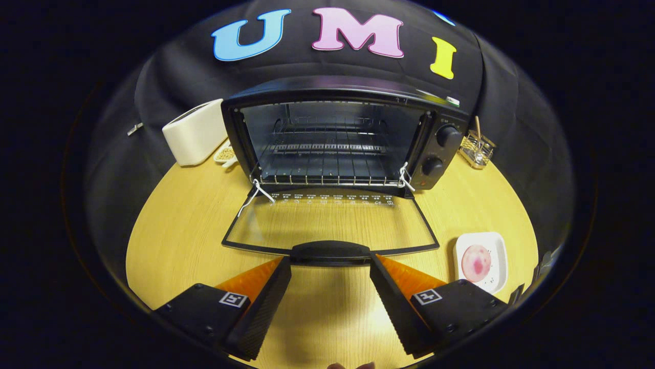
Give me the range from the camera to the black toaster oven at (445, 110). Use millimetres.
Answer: 159 millimeters
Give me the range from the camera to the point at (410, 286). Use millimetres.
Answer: 82 millimeters
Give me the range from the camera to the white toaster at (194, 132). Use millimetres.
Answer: 290 millimeters
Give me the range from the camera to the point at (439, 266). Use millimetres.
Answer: 187 millimeters
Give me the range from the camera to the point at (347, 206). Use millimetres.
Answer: 284 millimeters
